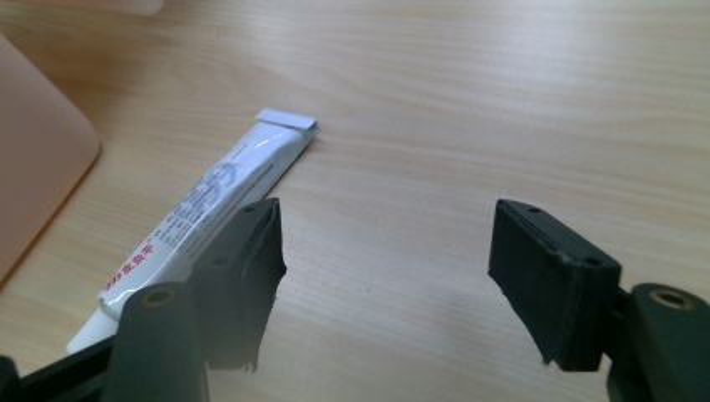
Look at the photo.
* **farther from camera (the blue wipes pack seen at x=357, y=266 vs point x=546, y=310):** blue wipes pack not visible
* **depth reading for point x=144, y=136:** 193 mm
